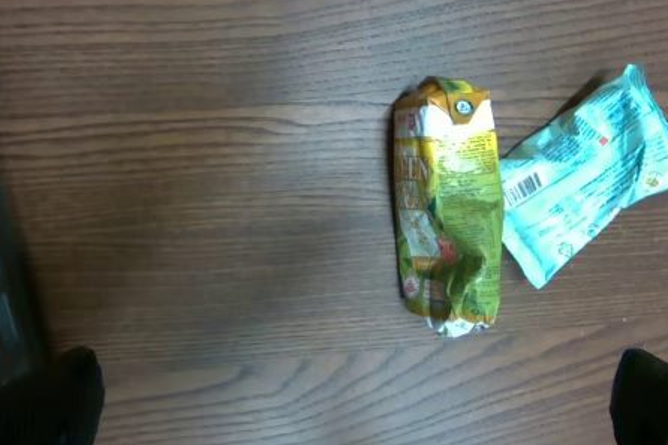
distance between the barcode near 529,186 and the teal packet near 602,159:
2 inches
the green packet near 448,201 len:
6 inches
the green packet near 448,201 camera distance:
10 inches
